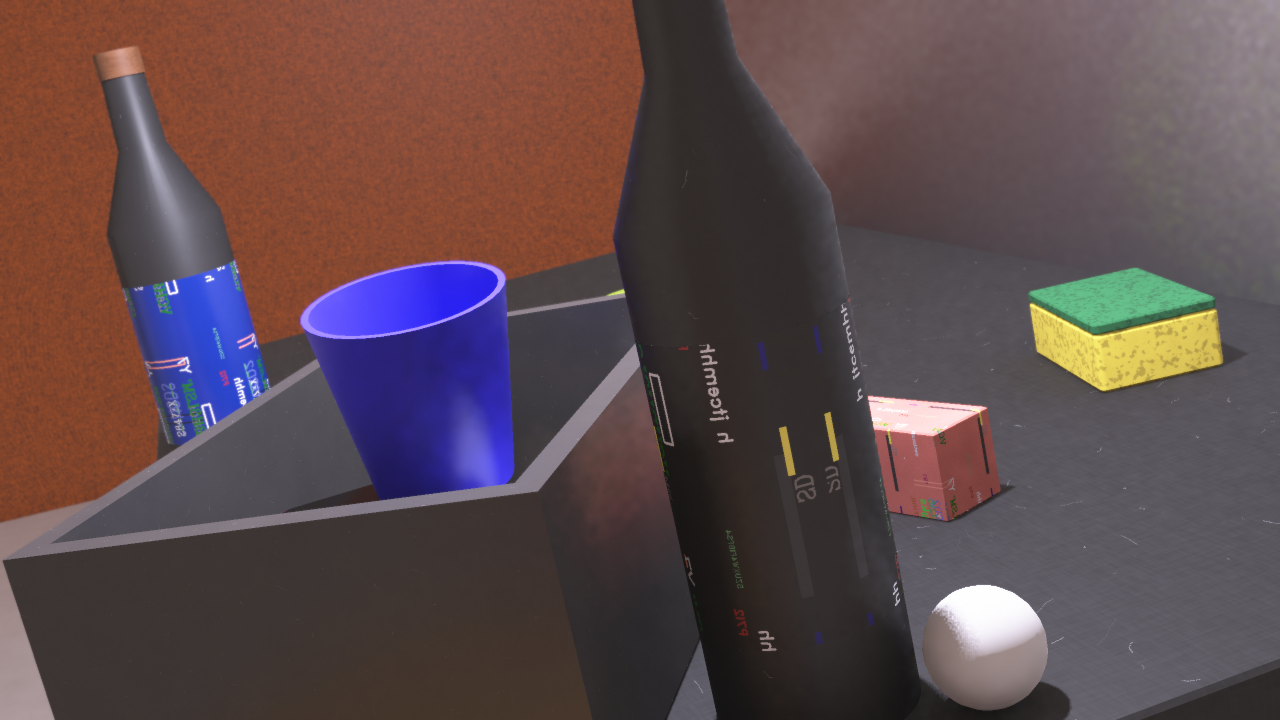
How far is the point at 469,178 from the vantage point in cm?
368.4

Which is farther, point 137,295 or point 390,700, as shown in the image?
point 137,295

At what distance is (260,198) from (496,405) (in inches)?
123.23

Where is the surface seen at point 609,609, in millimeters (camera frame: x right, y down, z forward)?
(-11, 87, 525)

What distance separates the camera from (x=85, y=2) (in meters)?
3.479

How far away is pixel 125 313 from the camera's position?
3.631 meters

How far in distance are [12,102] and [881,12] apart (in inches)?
108.08

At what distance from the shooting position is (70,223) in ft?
11.718

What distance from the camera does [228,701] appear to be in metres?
0.522

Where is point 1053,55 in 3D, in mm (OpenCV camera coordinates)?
(300, -221, 1097)

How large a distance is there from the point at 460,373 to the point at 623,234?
0.452ft

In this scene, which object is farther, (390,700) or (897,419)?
(897,419)

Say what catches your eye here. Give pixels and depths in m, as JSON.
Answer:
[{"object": "sponge", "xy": [1126, 328], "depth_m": 0.833}, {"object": "cup", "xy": [421, 377], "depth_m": 0.608}]

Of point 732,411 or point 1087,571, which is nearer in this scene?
point 732,411

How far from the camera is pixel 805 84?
1.538m

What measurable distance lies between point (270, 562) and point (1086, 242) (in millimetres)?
783

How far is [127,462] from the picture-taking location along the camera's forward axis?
3.703 meters

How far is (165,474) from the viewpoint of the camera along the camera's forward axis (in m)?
0.609
